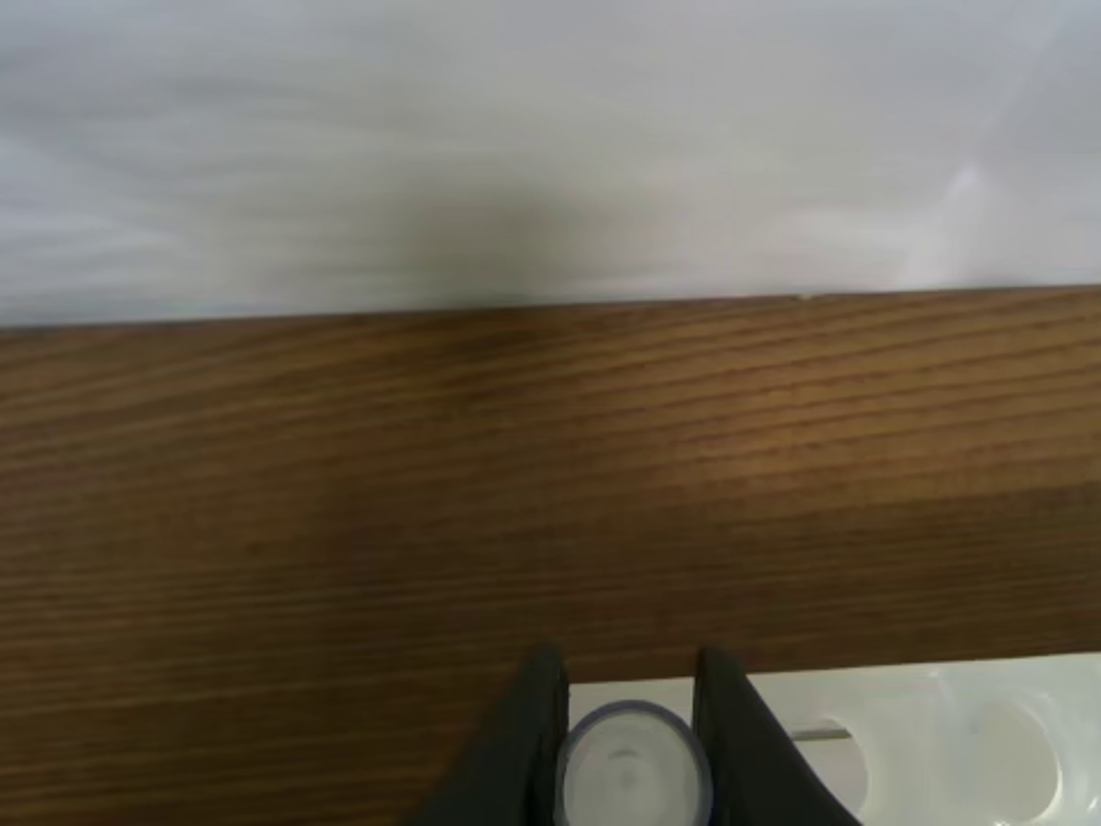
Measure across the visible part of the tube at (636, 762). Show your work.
Actual span ~ 1.5 cm
Edges: (558, 762), (707, 762)
Apparent span = 707 - 558 = 149 px
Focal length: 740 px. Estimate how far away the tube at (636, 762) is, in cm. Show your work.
Depth = focal length * actual span / apparent span = 740 * 1.5 / 149 = 7.4 cm
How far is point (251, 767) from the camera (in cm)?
19.4
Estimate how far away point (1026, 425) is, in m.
0.25
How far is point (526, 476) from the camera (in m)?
0.24
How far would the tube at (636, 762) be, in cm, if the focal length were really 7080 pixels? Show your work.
Depth = focal length * actual span / apparent span = 7080 * 1.5 / 149 = 71.3 cm
